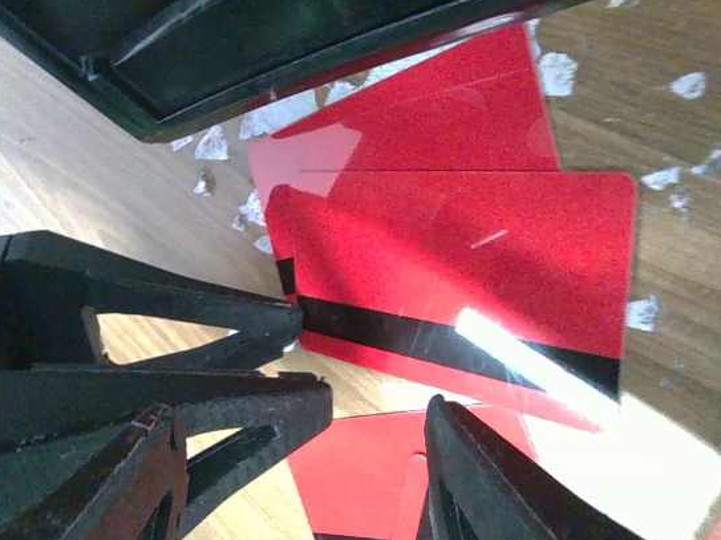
**Not the length, the width: how wide is the pocketed red card at (518, 258)? Answer in millimeters. Leave out the unit.**
54

**What distance separates the pocketed red card at (518, 258) from the camera? Answer in millimeters. Leave out the unit.**
112

